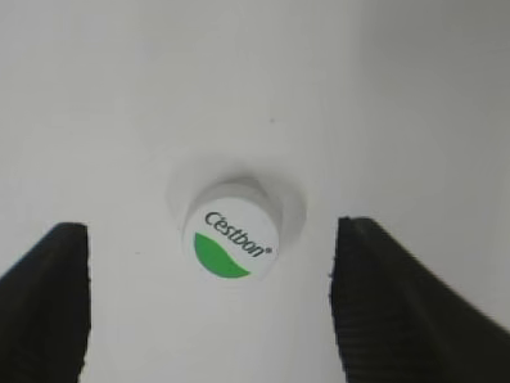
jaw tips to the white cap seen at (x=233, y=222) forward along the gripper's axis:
7.0 cm
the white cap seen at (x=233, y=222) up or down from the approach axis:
down
